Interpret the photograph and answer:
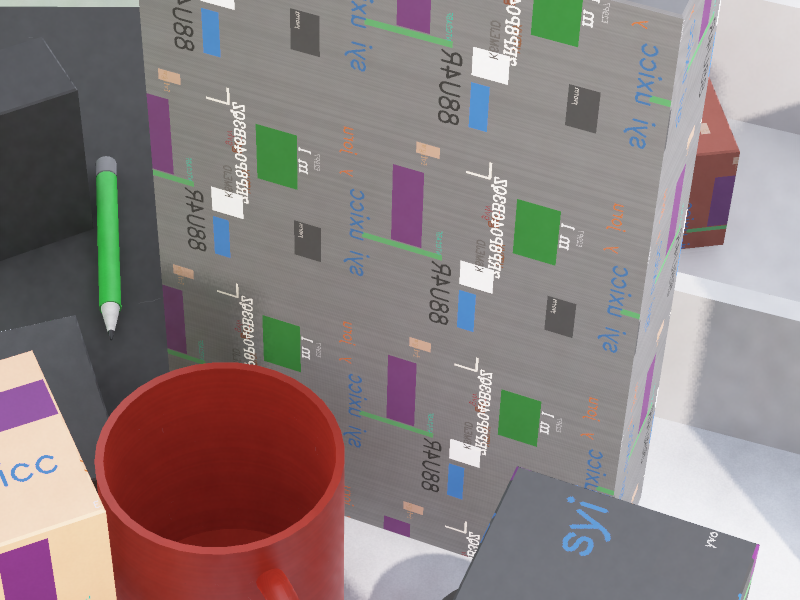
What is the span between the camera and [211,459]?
32.19 inches

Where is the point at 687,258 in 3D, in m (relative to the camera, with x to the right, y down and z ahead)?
(0.127, -0.018, 0.960)

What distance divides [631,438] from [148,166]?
0.310 meters

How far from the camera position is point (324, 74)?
69.9 cm

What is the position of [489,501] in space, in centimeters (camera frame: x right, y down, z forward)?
(3.4, 7.6, 81.7)

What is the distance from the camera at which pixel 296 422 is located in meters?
0.790

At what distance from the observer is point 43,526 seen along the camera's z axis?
0.621 meters

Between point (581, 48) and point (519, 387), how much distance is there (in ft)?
0.516

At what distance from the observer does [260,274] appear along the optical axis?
2.554 ft

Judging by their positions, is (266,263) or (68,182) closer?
(266,263)

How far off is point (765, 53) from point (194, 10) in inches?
14.68

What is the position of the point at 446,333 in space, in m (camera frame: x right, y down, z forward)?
(0.016, 0.012, 0.762)

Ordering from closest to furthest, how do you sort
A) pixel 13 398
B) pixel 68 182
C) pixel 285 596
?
1. pixel 13 398
2. pixel 285 596
3. pixel 68 182

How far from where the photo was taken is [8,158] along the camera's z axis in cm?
91.6

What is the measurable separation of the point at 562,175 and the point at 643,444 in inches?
6.77

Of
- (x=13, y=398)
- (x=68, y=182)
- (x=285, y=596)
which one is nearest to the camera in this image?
(x=13, y=398)

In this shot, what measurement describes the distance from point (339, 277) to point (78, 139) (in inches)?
8.31

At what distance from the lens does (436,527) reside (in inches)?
33.11

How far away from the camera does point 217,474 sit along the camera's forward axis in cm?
82.5

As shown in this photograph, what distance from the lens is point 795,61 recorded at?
0.990 m

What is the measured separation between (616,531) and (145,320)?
0.381m

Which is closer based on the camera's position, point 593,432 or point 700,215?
point 593,432

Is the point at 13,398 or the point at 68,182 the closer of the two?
the point at 13,398
